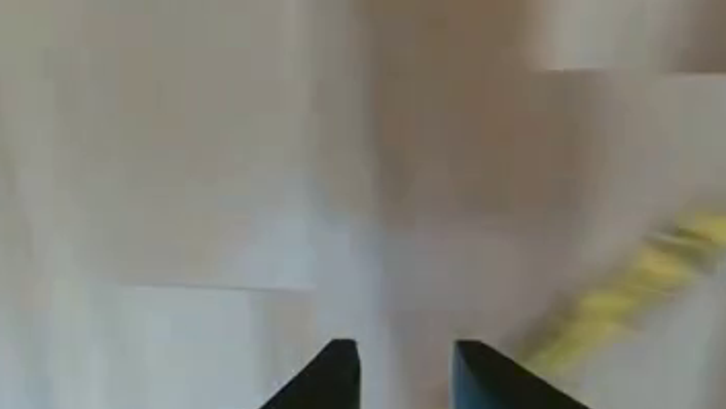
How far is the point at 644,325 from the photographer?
141 mm

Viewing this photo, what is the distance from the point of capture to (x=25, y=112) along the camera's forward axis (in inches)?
5.35

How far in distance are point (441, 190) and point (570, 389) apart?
5.6cm

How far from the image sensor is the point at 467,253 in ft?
0.455

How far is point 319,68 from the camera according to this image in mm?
129

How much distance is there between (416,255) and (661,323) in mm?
54

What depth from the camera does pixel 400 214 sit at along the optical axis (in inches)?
5.39

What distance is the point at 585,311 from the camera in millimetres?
141

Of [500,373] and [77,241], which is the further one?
[77,241]

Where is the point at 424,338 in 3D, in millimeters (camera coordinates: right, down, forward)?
(14, 30, 146)

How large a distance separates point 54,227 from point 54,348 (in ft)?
0.103

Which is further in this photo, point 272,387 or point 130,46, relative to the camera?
point 272,387

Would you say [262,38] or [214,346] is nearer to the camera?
[262,38]

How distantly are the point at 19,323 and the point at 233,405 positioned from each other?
5.4cm

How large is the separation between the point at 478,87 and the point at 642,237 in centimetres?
4.6

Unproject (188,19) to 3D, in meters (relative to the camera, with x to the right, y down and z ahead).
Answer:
(-0.033, -0.035, 0.128)

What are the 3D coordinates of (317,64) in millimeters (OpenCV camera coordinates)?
(-9, -26, 129)

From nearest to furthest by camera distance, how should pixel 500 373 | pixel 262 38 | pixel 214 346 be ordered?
pixel 500 373, pixel 262 38, pixel 214 346

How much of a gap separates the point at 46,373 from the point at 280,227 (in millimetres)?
71

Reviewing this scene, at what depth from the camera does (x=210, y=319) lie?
148 millimetres

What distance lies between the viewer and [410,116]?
131 millimetres

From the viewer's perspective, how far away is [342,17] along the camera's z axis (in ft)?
0.413

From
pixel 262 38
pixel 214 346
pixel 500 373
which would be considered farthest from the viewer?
pixel 214 346
